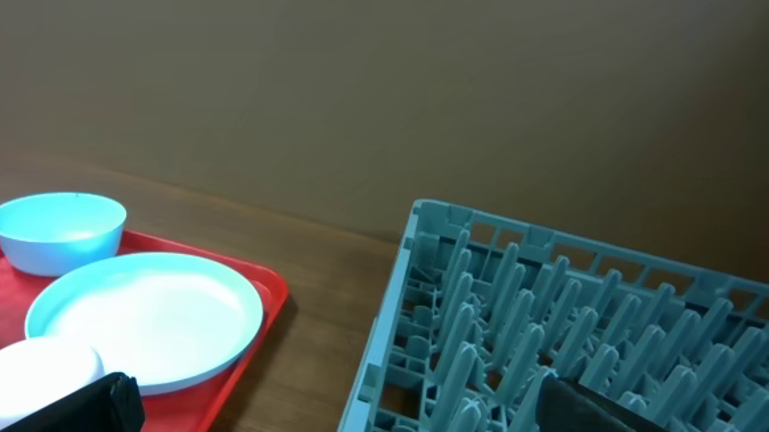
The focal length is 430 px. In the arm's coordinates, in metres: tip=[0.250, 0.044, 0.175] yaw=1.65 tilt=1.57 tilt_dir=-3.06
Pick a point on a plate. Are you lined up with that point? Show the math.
Plate: pixel (162, 307)
Going straight down, the gripper lands: below the image
Offset right in the image ≈ -0.136 m
Offset up in the image ≈ 0.263 m
Image right, in the arm's axes = (cos(yaw), sin(yaw)) = (cos(1.65), sin(1.65)) = (-0.079, 0.997)
Image up, in the arm's axes = (-sin(yaw), cos(yaw)) = (-0.997, -0.079)
Move = offset right × image right + offset up × image up = -0.136 × (-0.079, 0.997) + 0.263 × (-0.997, -0.079) = (-0.251, -0.156) m
Target = tip + move = (0.250, 0.044) + (-0.251, -0.156) = (-0.001, -0.112) m
Distance to move = √((-0.251)² + (-0.156)²) = 0.296 m
Lined up (within 0.02 m)? 0.296 ≥ 0.02, so no
